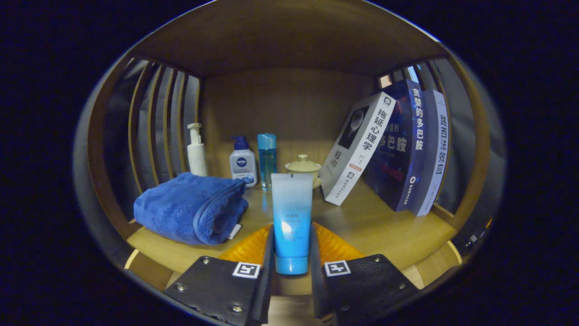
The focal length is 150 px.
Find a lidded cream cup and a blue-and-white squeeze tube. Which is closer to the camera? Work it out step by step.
Lidded cream cup: pixel (303, 166), depth ≈ 29.8 cm
Blue-and-white squeeze tube: pixel (291, 217), depth ≈ 12.5 cm
Depths: 12.5 < 29.8
Answer: blue-and-white squeeze tube
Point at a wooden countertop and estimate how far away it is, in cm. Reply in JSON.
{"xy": [384, 231], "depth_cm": 16.7}
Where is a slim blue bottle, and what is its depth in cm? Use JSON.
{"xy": [267, 158], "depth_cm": 30.7}
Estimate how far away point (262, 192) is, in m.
0.319
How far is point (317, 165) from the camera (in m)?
0.310
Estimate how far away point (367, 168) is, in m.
0.342
